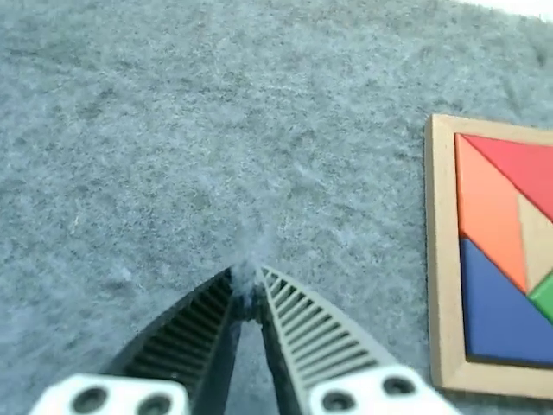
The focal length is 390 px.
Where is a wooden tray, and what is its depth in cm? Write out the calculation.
Pixel: (442, 259)
Edges: (488, 121), (488, 392)
Span in the image = 392 - 121 = 271 px
True span: about 11.7 cm
Depth = focal length * true span / span in the image = 390 * 11.7 / 271 = 16.8 cm
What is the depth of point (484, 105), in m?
0.197
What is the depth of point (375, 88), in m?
0.195
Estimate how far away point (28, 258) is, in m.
0.153
